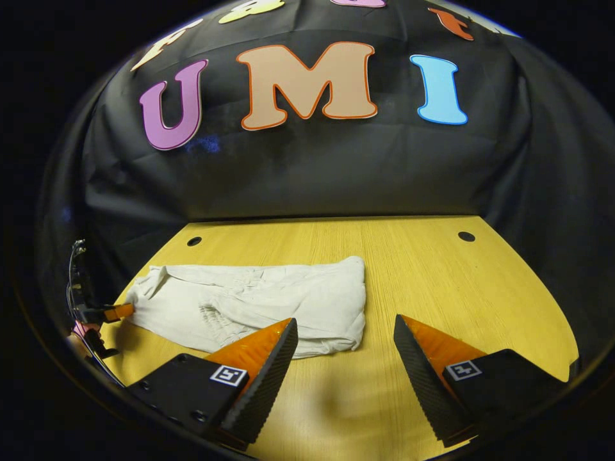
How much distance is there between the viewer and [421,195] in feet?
1.832

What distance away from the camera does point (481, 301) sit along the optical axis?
26.7 centimetres

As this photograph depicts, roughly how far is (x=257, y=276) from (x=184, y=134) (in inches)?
21.26

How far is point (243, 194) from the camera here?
0.633 metres

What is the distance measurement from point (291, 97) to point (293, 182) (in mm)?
284

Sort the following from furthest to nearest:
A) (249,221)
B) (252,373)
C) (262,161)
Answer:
(249,221) → (262,161) → (252,373)

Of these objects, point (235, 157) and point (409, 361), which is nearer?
point (409, 361)

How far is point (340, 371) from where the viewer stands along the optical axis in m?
0.226

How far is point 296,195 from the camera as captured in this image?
61.9 cm

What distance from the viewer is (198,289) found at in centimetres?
41.6

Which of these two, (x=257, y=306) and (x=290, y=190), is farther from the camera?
(x=290, y=190)

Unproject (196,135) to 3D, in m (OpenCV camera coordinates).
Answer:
(-0.361, -0.332, 0.510)

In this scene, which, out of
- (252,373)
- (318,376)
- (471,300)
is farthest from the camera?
(471,300)

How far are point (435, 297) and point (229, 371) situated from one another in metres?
0.379

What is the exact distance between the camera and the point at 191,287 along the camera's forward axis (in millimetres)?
427

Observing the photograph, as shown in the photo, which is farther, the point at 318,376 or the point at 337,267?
the point at 337,267

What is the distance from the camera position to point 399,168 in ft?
1.723

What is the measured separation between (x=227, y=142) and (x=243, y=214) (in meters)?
0.280

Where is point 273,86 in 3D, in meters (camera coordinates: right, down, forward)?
(-0.111, -0.429, 0.411)

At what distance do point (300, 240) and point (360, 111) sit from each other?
1.460ft

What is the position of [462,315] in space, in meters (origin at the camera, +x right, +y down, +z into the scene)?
(0.269, 0.174, 0.258)

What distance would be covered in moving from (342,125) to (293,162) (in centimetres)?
18.4

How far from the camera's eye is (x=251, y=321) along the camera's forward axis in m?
0.295
